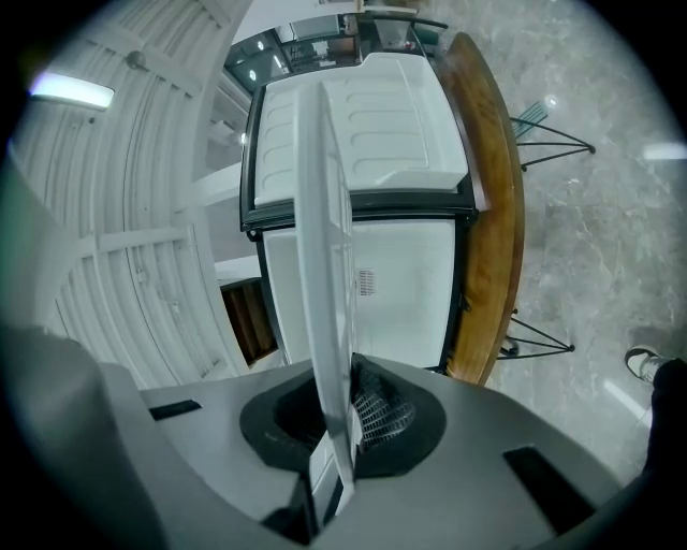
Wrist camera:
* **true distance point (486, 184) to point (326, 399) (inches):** 15.7
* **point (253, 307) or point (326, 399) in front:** point (326, 399)
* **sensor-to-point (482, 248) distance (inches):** 10.6
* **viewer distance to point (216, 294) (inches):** 63.5
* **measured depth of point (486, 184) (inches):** 9.0
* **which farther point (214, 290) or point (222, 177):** point (214, 290)
